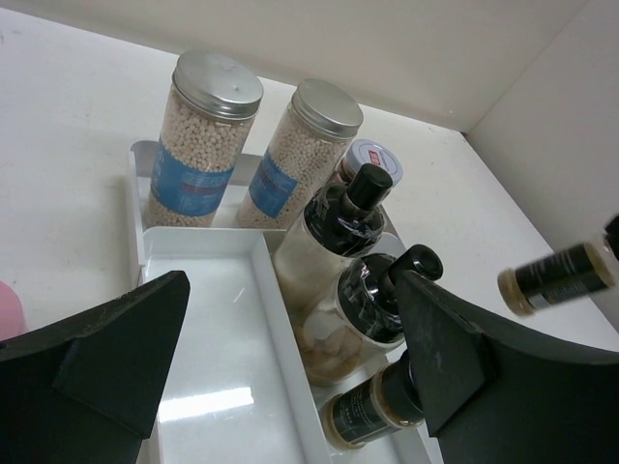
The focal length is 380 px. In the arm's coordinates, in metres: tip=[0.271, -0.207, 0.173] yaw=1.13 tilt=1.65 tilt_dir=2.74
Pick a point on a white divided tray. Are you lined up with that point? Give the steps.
White divided tray: at (239, 403)
Spot straight below the gripper: (192, 413)
Gap right in the picture ≈ 0.031 m
Gap up in the picture ≈ 0.011 m
Picture right, in the arm's axes = (cos(yaw), sin(yaw)) = (cos(1.13), sin(1.13)) = (0.427, 0.904)
Picture up, in the arm's axes = (-sin(yaw), cos(yaw)) = (-0.904, 0.427)
Move = gap right · picture right + gap up · picture up = 0.031 · (0.427, 0.904) + 0.011 · (-0.904, 0.427) = (0.003, 0.033) m
Goal = tip + move = (0.271, -0.207) + (0.003, 0.033) = (0.274, -0.174) m
Length of the move = √(0.003² + 0.033²) = 0.033 m
Lined up (within 0.02 m)? 0.033 ≥ 0.02, so no
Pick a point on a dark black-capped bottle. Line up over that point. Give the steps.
Dark black-capped bottle: at (340, 224)
Spot straight below the gripper: (192, 413)
Gap right in the picture ≈ 0.054 m
Gap up in the picture ≈ 0.096 m
Picture right, in the arm's axes = (cos(yaw), sin(yaw)) = (cos(1.13), sin(1.13)) = (0.427, 0.904)
Picture up, in the arm's axes = (-sin(yaw), cos(yaw)) = (-0.904, 0.427)
Move = gap right · picture right + gap up · picture up = 0.054 · (0.427, 0.904) + 0.096 · (-0.904, 0.427) = (-0.064, 0.090) m
Goal = tip + move = (0.271, -0.207) + (-0.064, 0.090) = (0.207, -0.117) m
Length of the move = √((-0.064)² + 0.090²) = 0.110 m
Lined up to begin with (within 0.02 m)? 0.110 ≥ 0.02, so no
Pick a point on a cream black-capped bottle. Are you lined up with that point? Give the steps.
Cream black-capped bottle: at (583, 270)
Spot straight below the gripper: (192, 413)
Gap right in the picture ≈ 0.210 m
Gap up in the picture ≈ 0.069 m
Picture right, in the arm's axes = (cos(yaw), sin(yaw)) = (cos(1.13), sin(1.13)) = (0.427, 0.904)
Picture up, in the arm's axes = (-sin(yaw), cos(yaw)) = (-0.904, 0.427)
Move = gap right · picture right + gap up · picture up = 0.210 · (0.427, 0.904) + 0.069 · (-0.904, 0.427) = (0.027, 0.219) m
Goal = tip + move = (0.271, -0.207) + (0.027, 0.219) = (0.298, 0.012) m
Length of the move = √(0.027² + 0.219²) = 0.221 m
Lined up (within 0.02 m)? 0.221 ≥ 0.02, so no
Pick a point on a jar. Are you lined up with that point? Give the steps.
Jar: at (216, 94)
Spot straight below the gripper: (192, 413)
Gap right in the picture ≈ -0.051 m, after correcting for the viewing angle (in raw pixels, the point is right of the landing spot)
Gap up in the picture ≈ 0.131 m
Picture right, in the arm's axes = (cos(yaw), sin(yaw)) = (cos(1.13), sin(1.13)) = (0.427, 0.904)
Picture up, in the arm's axes = (-sin(yaw), cos(yaw)) = (-0.904, 0.427)
Move = gap right · picture right + gap up · picture up = -0.051 · (0.427, 0.904) + 0.131 · (-0.904, 0.427) = (-0.140, 0.010) m
Goal = tip + move = (0.271, -0.207) + (-0.140, 0.010) = (0.131, -0.197) m
Length of the move = √((-0.140)² + 0.010²) = 0.140 m
Lined up (within 0.02 m)? 0.140 ≥ 0.02, so no
